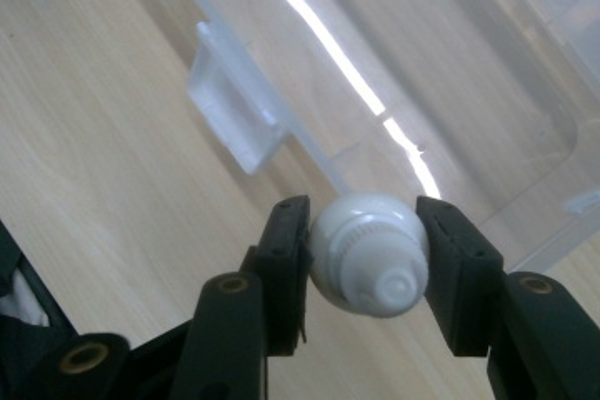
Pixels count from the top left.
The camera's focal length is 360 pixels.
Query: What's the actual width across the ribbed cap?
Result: 2.0 cm
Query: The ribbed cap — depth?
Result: 7.5 cm
